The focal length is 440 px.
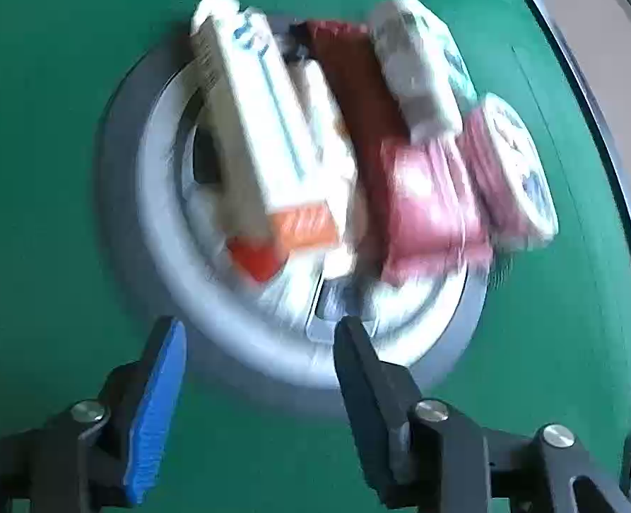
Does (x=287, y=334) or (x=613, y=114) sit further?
(x=613, y=114)

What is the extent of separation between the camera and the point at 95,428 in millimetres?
66

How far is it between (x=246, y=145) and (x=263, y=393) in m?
0.105

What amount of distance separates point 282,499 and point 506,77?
0.383 meters

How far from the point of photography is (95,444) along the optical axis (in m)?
0.065

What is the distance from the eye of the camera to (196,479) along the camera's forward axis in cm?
15.0

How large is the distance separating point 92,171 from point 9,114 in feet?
0.164

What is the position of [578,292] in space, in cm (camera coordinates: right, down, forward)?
(21.8, 3.5, 31.2)

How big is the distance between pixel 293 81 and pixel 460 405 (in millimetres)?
192

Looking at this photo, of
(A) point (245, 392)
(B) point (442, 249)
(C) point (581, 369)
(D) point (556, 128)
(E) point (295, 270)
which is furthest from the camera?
(D) point (556, 128)

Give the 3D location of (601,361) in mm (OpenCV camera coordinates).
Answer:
(249, 95, 309)

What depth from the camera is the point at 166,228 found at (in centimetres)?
17.1

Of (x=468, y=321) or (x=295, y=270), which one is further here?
(x=468, y=321)

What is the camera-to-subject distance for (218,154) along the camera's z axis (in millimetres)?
191

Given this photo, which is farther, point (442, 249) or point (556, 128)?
point (556, 128)

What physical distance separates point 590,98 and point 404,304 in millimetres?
468

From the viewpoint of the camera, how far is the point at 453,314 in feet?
0.767

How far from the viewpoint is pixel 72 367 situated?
0.457 ft

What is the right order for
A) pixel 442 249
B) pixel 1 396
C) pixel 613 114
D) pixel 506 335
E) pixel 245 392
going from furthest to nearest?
pixel 613 114, pixel 506 335, pixel 442 249, pixel 245 392, pixel 1 396

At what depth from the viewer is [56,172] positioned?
15.4cm

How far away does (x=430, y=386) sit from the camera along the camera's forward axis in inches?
8.41

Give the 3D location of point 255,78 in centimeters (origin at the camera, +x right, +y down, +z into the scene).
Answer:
(-2.7, -8.2, 18.7)

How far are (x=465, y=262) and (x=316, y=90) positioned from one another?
0.122 meters
